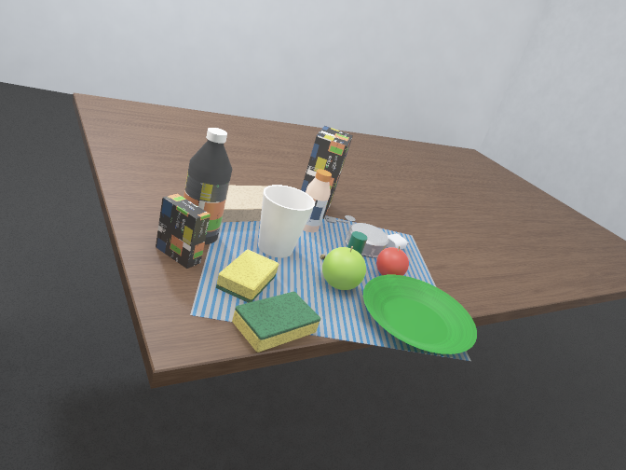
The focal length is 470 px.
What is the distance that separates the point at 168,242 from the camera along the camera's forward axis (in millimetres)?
747

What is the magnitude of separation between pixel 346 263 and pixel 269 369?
1.01 metres

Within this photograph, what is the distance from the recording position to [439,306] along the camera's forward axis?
82.3cm

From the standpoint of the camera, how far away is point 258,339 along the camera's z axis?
615 millimetres

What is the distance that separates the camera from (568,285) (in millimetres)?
1078

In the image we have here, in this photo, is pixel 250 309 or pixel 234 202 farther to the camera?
pixel 234 202

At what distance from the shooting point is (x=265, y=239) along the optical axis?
823 millimetres

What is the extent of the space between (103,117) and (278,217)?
63.9 centimetres

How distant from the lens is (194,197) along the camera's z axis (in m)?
0.77

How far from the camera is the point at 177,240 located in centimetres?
73.4

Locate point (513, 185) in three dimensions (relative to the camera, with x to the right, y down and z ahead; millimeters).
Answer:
(761, -189, 1733)

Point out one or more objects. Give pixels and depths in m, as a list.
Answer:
- can (374, 240): 0.922 m
- cup (282, 219): 0.789 m
- bottle (210, 180): 0.751 m
- sponge (275, 321): 0.643 m

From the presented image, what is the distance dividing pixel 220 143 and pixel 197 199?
98mm

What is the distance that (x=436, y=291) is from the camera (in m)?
0.84

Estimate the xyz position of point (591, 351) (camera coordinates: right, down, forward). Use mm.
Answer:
(1441, 600, 2331)

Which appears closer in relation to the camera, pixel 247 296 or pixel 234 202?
pixel 247 296

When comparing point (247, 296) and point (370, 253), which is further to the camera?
point (370, 253)

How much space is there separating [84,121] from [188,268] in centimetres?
59.2
